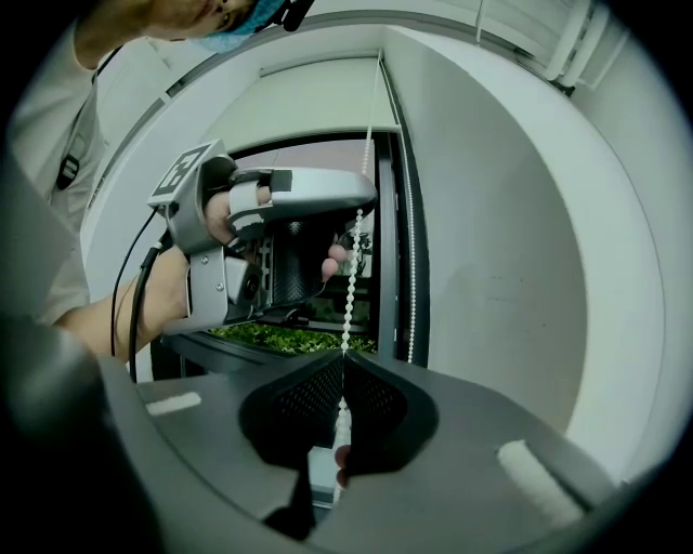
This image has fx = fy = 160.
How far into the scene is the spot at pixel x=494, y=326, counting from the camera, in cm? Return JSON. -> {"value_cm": 10.5}
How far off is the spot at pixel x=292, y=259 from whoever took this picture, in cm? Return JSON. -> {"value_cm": 13.4}
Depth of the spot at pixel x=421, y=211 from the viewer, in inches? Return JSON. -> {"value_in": 11.4}
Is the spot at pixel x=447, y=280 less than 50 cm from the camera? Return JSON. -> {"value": true}
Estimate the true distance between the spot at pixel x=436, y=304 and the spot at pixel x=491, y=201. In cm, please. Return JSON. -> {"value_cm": 16.5}
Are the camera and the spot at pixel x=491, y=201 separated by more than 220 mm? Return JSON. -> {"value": false}
